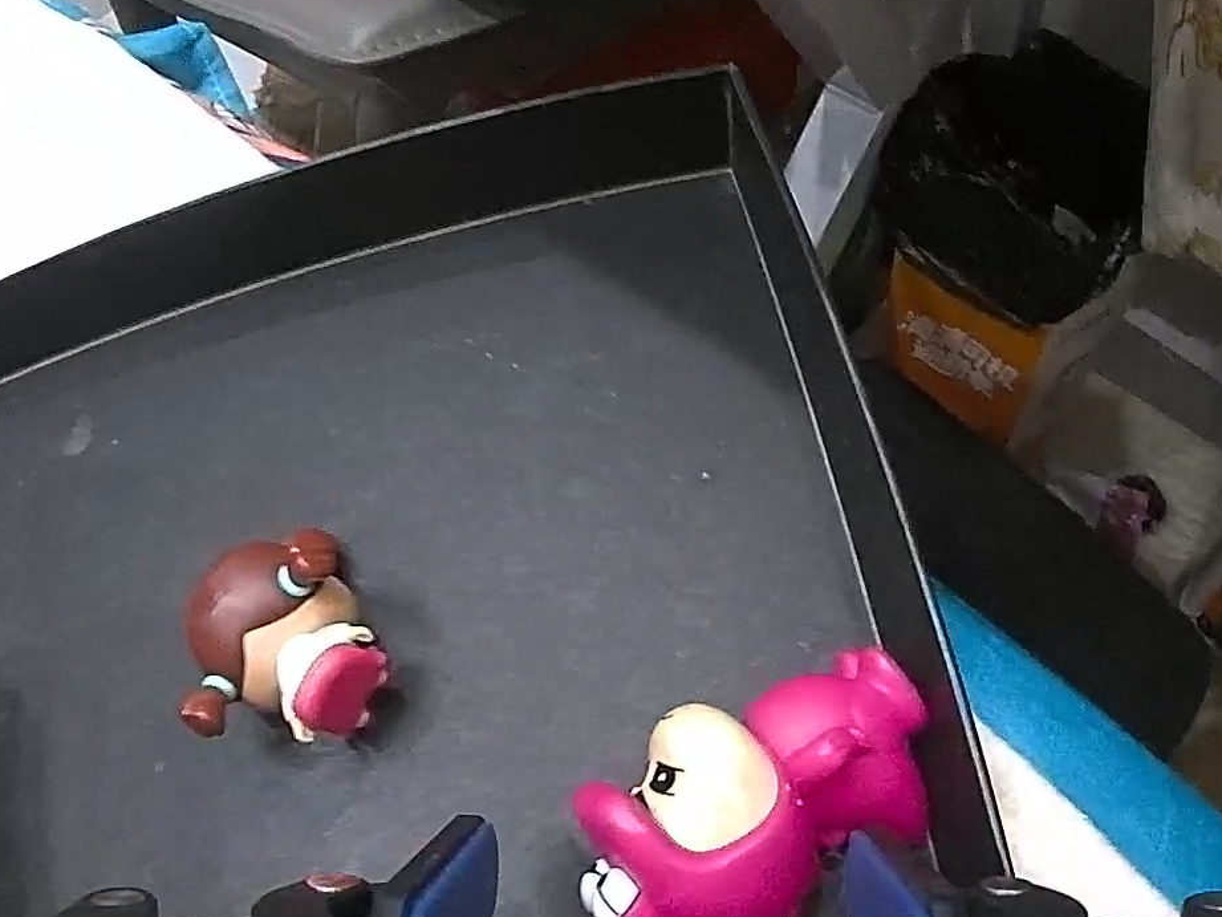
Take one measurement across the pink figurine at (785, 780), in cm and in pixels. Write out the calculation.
Real size ≈ 6.6 cm
Edge pixels: (588, 912), (917, 693)
Size in the image = √((917 - 588)² + (912 - 693)²) = 395 px
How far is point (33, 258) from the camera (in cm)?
27.2
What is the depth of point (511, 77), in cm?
37.0
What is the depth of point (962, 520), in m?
0.470
